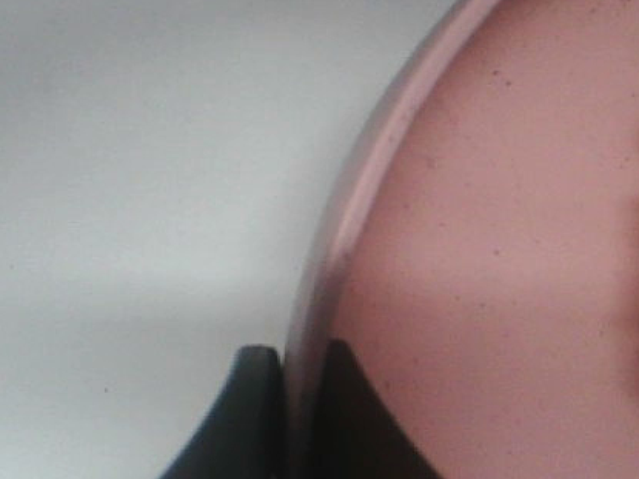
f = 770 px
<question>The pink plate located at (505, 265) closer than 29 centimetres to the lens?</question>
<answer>yes</answer>
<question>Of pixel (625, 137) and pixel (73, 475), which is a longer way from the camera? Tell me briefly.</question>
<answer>Pixel (73, 475), I'd say.</answer>
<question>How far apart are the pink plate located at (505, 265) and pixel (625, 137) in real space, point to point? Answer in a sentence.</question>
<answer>I'd say 3.4 centimetres.</answer>
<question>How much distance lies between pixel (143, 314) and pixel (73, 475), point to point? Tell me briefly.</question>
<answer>approx 4.3 centimetres</answer>
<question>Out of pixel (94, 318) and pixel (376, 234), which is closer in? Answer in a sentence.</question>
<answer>Pixel (376, 234) is closer.</answer>
